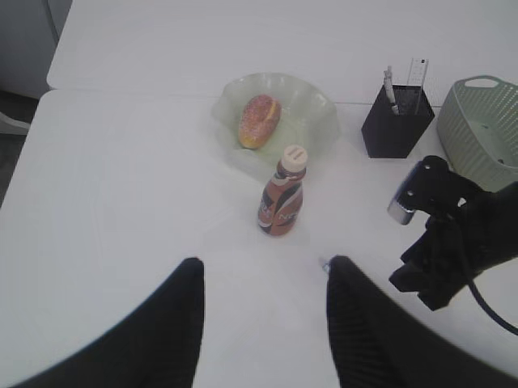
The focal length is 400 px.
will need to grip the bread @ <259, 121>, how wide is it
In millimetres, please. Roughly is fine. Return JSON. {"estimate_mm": 58}
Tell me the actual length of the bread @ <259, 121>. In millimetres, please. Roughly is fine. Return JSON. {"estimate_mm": 98}
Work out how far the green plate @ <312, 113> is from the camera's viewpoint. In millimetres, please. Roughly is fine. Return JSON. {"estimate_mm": 730}
